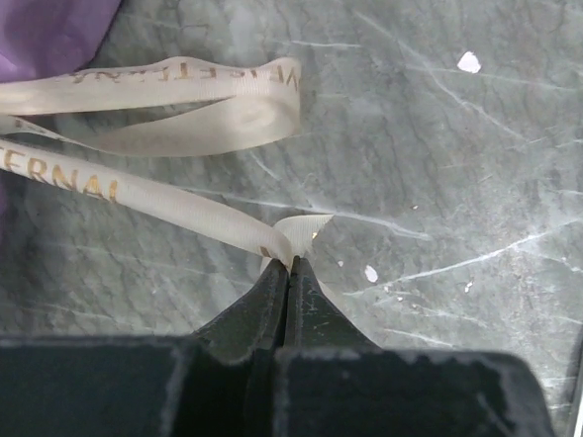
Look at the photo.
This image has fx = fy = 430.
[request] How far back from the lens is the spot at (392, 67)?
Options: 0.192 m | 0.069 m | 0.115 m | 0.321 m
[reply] 0.192 m
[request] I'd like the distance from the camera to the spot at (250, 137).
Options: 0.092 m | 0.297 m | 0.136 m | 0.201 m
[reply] 0.201 m
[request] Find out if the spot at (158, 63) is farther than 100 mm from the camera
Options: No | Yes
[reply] Yes
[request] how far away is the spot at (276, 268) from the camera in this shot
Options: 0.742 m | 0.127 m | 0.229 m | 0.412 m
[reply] 0.127 m
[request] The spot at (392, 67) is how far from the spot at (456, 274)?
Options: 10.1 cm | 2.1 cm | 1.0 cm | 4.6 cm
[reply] 10.1 cm
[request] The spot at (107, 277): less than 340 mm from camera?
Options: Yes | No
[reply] Yes
